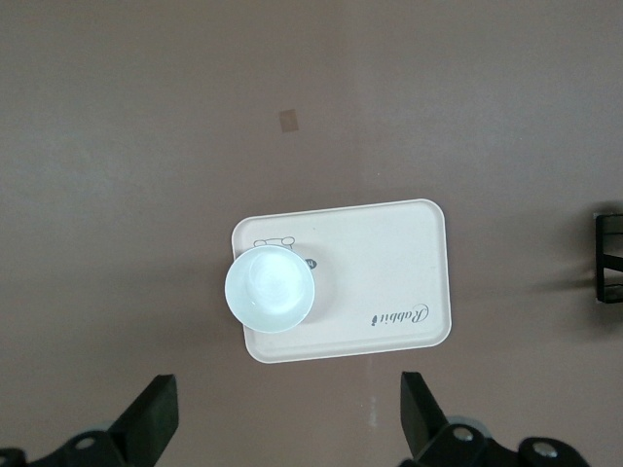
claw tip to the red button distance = Can't see any red button.
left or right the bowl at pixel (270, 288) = Left.
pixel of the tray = (389, 264)
